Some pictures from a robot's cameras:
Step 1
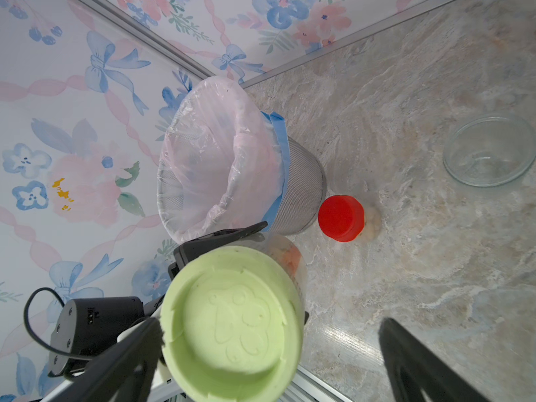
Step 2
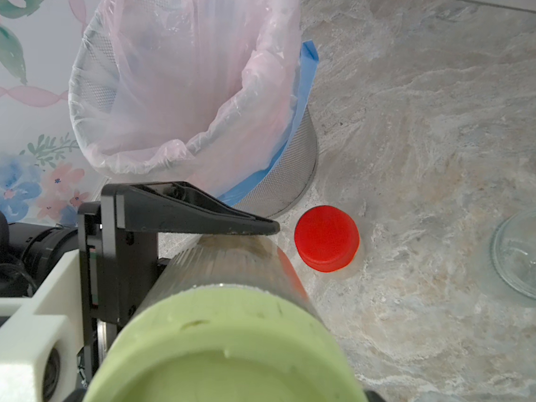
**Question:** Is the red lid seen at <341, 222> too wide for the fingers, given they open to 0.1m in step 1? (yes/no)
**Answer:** no

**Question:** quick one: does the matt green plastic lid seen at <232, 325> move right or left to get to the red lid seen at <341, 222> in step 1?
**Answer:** right

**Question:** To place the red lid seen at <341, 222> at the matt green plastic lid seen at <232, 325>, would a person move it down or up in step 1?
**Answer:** down

